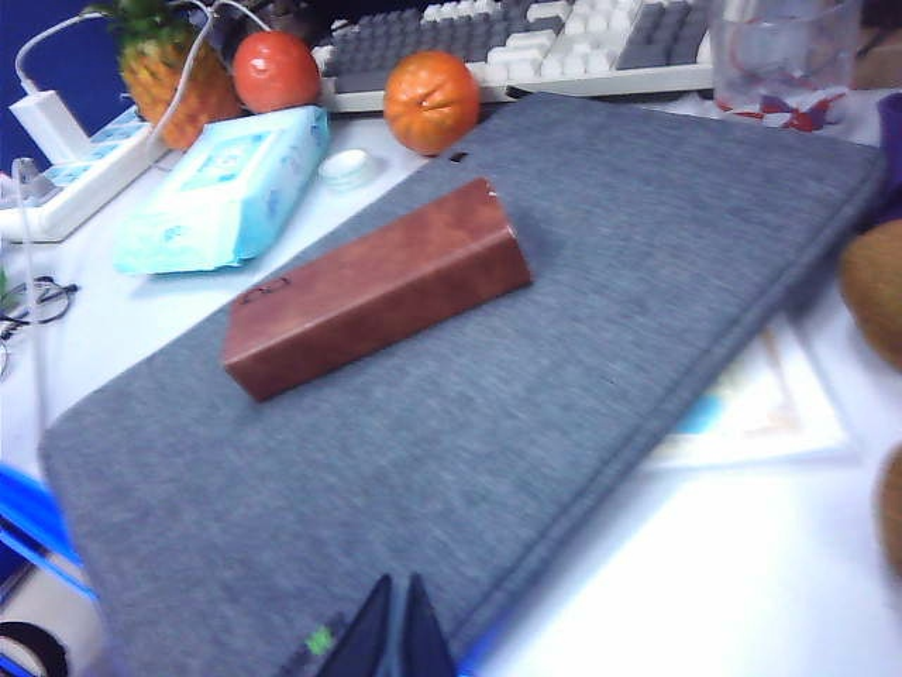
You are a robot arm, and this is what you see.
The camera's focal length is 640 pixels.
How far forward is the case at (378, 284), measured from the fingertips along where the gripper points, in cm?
about 22.3 cm

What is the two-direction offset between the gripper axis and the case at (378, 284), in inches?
1.4 in to the left and 2.5 in down

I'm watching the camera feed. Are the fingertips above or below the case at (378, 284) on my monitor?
below

